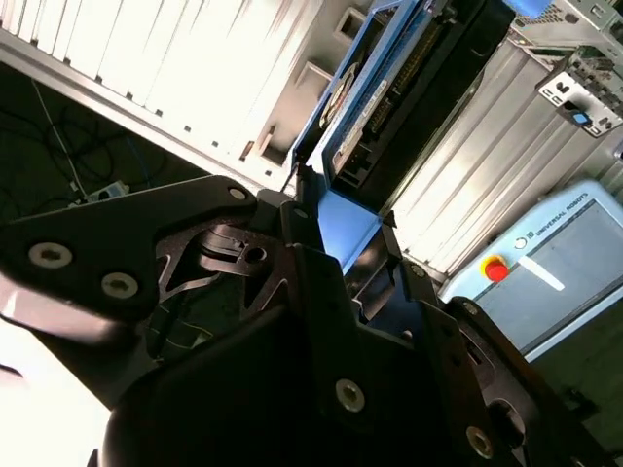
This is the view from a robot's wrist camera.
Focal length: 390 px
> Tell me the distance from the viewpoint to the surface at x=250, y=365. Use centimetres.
6.9
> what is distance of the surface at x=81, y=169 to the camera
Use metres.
1.365
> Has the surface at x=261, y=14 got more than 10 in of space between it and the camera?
yep
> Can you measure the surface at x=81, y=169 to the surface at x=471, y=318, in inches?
60.7
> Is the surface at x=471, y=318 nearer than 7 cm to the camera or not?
nope
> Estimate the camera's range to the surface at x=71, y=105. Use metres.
1.275
